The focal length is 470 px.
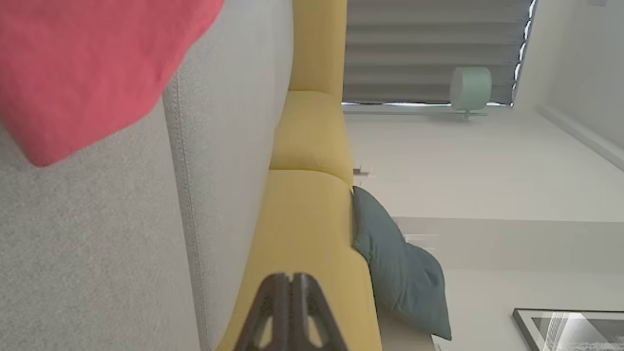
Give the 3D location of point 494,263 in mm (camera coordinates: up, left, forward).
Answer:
(-419, -865, 2211)

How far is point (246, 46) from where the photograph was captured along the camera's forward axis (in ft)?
3.275

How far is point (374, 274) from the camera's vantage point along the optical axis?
1.344m

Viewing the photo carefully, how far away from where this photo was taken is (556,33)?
3.726 metres

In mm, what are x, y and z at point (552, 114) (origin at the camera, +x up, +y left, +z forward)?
(460, -1844, 3754)

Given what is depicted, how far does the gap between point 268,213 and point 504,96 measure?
308.1 cm

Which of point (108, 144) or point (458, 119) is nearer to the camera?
point (108, 144)

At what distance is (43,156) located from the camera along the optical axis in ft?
0.473

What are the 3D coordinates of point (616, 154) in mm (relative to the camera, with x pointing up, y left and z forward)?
(121, -1807, 2862)

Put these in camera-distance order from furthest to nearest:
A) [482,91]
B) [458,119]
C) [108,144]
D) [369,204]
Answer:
[458,119] > [482,91] > [369,204] > [108,144]

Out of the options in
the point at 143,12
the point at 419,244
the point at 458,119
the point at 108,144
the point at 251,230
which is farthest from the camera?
the point at 458,119

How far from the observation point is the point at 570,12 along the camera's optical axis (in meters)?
3.668

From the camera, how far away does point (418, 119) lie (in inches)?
143.89

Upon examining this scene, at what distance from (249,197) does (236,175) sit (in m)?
0.166

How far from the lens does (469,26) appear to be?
3.715 metres

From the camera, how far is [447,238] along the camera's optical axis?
215.7cm

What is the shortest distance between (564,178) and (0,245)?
9.309ft

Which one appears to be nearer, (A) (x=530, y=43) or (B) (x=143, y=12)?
(B) (x=143, y=12)

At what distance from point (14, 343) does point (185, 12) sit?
14.9 centimetres

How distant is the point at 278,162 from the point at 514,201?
122.2 centimetres

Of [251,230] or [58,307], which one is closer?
[58,307]

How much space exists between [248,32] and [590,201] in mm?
2026

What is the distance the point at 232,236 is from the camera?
79.6 centimetres
